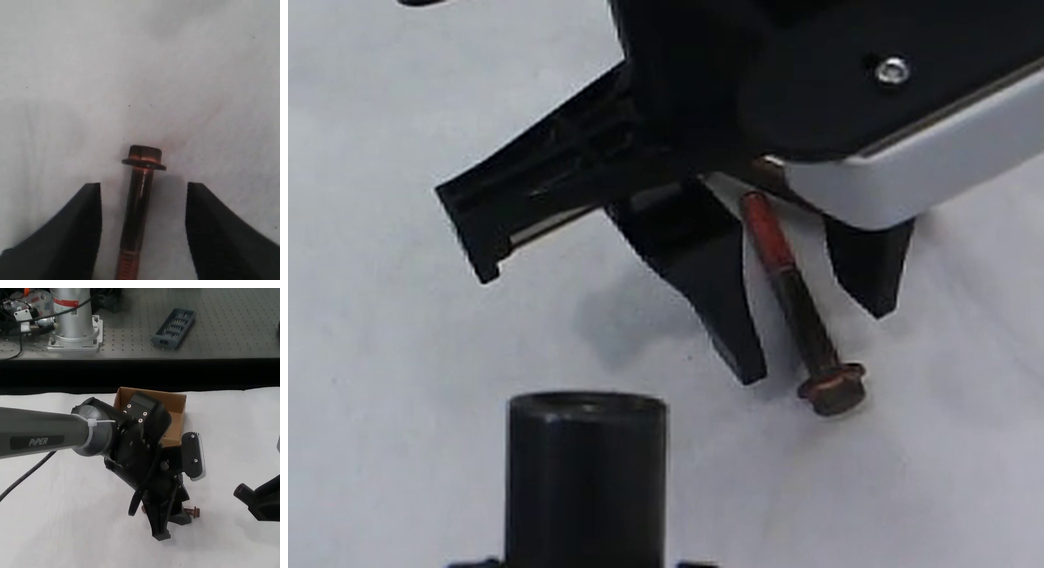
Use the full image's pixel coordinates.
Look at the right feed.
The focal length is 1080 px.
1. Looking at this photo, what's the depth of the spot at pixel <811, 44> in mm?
174 millimetres
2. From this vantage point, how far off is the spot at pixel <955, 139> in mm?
170 millimetres
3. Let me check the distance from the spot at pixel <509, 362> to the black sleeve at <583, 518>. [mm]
226 millimetres
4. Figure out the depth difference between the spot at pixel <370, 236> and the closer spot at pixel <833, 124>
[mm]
175 millimetres
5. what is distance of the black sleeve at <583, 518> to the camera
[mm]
107 millimetres
